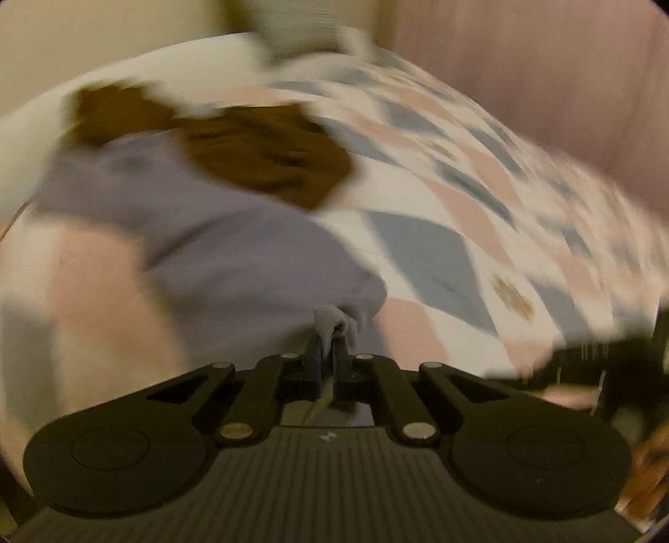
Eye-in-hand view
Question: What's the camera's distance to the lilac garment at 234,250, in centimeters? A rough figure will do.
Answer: 25

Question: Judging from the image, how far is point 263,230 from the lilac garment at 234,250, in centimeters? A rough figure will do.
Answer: 3

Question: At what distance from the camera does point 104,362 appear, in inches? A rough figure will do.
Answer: 7

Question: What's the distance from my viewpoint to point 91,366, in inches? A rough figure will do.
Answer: 7

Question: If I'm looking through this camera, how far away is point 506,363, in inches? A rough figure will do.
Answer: 12

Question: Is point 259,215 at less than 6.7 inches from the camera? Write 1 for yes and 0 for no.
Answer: 0

